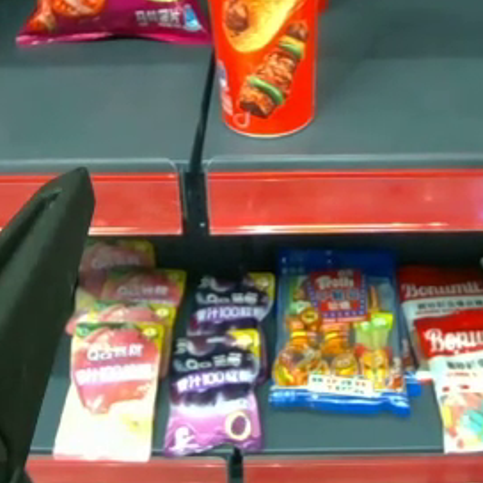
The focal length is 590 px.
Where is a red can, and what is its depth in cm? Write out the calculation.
Location: (265, 4)
Endpoints: (212, 12), (316, 12)
Size in pixels = 316 - 212 = 104 px
True size ≈ 6.2 cm
Distance from the camera = focal length * true size / size in pixels = 590 * 6.2 / 104 = 35.2 cm
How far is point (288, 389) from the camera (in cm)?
66.6
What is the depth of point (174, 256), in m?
0.823
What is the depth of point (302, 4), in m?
0.343
